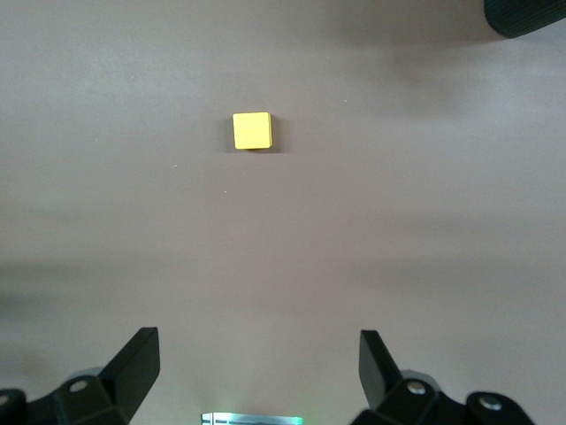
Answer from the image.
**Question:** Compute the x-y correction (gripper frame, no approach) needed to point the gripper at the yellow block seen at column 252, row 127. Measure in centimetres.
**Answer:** left by 3.2, then up by 14.2

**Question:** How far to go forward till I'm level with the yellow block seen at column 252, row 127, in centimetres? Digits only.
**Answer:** 33.4

